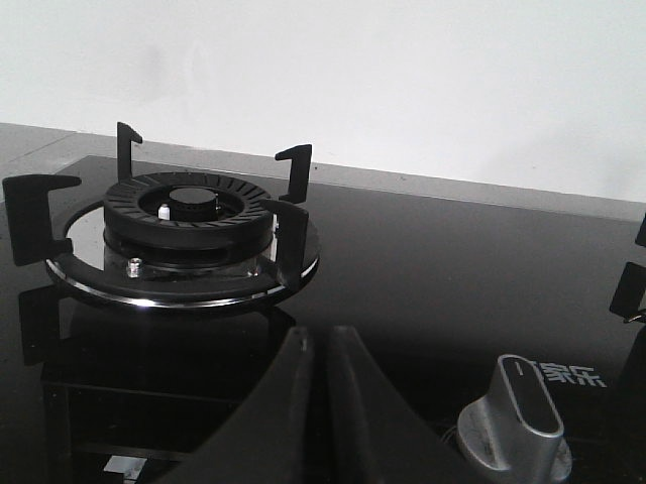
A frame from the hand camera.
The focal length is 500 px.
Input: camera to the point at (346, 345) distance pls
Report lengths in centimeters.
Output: 10.1 cm.
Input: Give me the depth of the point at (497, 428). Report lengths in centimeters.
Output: 18.5 cm.
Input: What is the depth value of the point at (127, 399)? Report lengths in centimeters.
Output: 20.7 cm.
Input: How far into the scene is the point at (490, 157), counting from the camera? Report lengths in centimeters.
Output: 58.7 cm.
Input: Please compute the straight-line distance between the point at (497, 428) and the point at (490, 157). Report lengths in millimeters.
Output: 450 mm.
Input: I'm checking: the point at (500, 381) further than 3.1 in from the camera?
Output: Yep.
